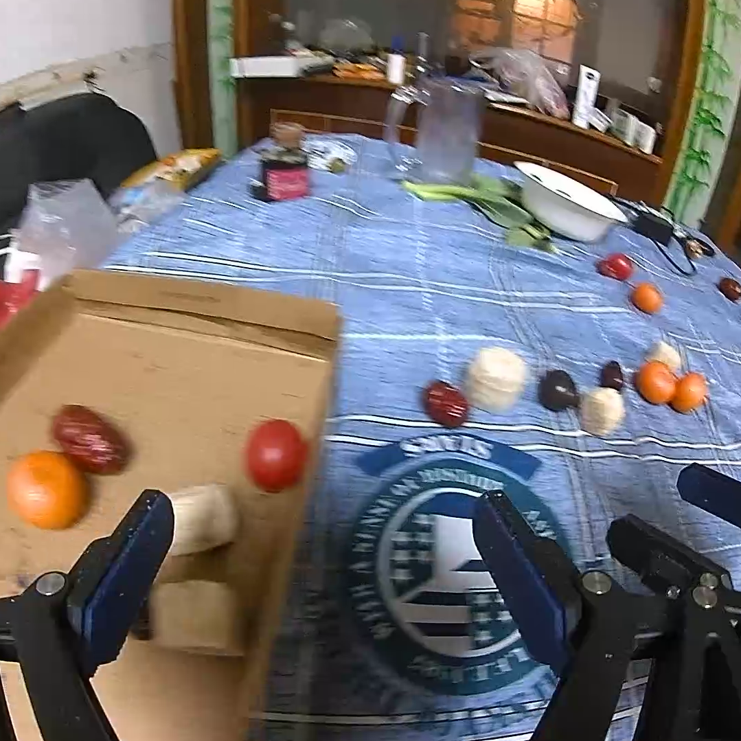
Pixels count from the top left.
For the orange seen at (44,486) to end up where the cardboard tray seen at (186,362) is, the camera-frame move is 33 mm to the right, 55 mm up and 105 mm forward.
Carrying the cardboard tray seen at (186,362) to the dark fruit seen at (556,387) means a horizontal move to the right in the frame.
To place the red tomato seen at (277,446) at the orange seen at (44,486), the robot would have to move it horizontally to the left in the image.
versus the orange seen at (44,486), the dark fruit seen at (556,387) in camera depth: farther
